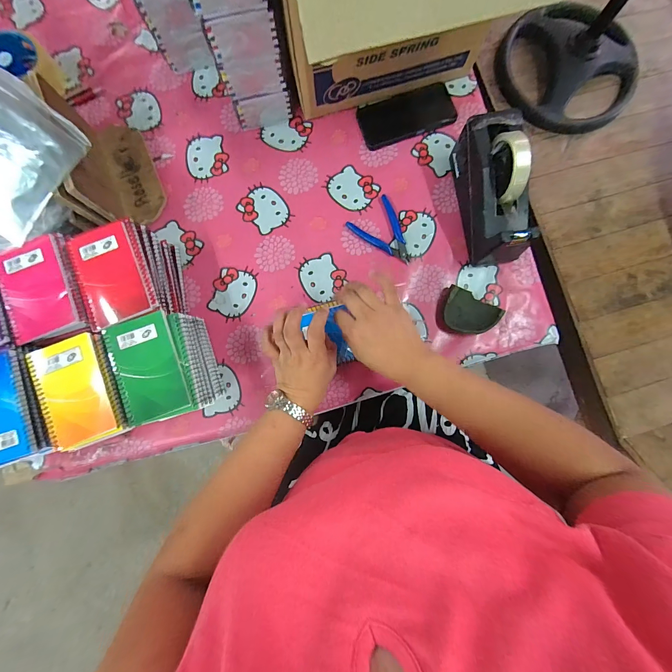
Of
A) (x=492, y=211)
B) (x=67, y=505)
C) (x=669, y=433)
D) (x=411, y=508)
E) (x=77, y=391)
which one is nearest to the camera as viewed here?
(x=411, y=508)

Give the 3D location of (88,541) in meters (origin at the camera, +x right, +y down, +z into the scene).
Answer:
(-0.914, 0.758, 1.149)

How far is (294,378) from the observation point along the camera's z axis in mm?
401

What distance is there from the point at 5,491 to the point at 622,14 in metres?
2.543

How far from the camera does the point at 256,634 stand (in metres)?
0.190

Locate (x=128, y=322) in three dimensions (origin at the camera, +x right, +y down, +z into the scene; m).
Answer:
(-0.272, -0.017, 0.407)

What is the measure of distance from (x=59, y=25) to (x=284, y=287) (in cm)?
65.3

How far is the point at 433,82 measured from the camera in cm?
54.2

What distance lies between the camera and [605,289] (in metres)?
0.843

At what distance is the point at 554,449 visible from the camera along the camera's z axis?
30.6 cm

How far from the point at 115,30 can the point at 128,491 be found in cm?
133.6

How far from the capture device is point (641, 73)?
911mm

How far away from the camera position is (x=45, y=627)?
1129mm

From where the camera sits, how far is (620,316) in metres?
0.852

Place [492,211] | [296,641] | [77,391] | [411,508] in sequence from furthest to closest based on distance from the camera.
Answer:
[492,211] → [77,391] → [411,508] → [296,641]

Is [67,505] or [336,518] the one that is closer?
[336,518]

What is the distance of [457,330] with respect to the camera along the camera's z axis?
19.98 inches

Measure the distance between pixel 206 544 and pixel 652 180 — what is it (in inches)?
53.05

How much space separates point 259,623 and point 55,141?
1.920 ft

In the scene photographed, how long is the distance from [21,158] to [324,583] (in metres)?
0.583

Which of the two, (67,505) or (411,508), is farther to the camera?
(67,505)

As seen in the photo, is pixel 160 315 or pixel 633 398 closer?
pixel 160 315

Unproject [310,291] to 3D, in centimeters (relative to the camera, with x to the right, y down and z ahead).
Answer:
(-4.3, -7.5, 52.4)
